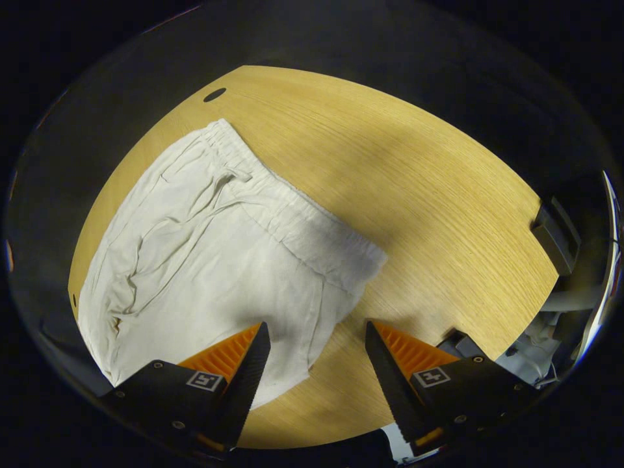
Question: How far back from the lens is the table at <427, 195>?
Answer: 16.7 cm.

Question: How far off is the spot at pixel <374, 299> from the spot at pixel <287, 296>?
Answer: 6.8 cm.

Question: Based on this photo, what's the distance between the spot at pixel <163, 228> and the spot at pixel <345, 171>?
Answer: 22.2 cm.

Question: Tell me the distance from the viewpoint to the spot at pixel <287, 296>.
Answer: 15.4 cm.

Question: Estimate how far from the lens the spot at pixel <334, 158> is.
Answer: 19.6 cm.

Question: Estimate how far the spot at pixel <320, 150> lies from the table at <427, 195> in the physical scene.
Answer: 11.8 cm.

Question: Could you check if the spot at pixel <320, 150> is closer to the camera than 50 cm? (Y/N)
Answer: Y.

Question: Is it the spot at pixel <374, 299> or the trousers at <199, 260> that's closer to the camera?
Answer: The spot at pixel <374, 299>.

